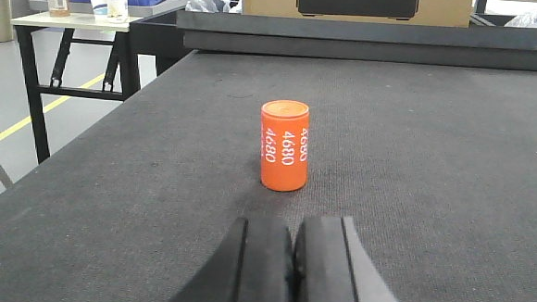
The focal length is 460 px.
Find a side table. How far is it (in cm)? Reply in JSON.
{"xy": [65, 21], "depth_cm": 143.8}
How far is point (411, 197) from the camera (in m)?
0.444
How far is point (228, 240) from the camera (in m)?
0.100
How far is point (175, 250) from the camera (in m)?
0.356
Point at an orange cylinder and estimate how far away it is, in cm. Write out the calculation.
Location: (284, 145)
Endpoints: (285, 100), (285, 191)
Span in pixels = 191 - 100 = 91 px
Actual span ≈ 8.8 cm
Depth = focal length * actual span / span in pixels = 460 * 8.8 / 91 = 44.5 cm
